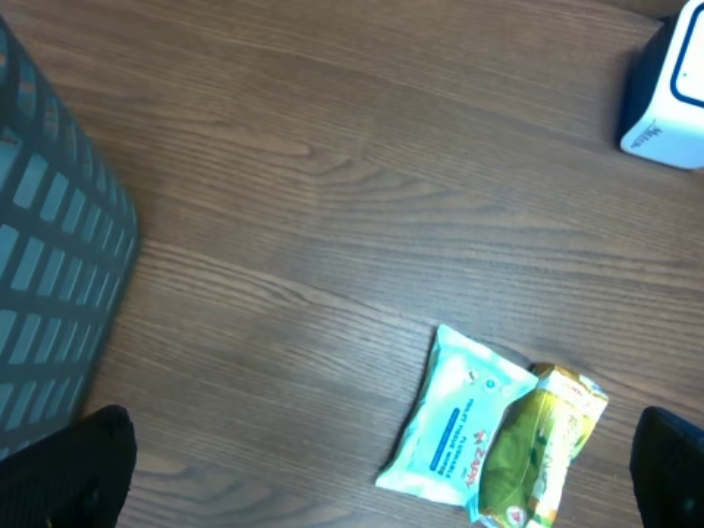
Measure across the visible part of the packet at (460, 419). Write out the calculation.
Real size ~ 12.3 cm
Edge pixels: (429, 498), (489, 349)
Size in pixels = sqrt((489 - 429)**2 + (498 - 349)**2) = 161 px
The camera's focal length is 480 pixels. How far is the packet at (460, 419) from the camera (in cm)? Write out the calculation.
Distance = focal length * real size / size in pixels = 480 * 12.3 / 161 = 36.7 cm
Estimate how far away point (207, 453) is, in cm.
37.0
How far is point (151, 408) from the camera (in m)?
0.373
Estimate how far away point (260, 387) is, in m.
0.383
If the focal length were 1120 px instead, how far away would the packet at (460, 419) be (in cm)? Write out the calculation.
Distance = focal length * real size / size in pixels = 1120 * 12.3 / 161 = 85.6 cm
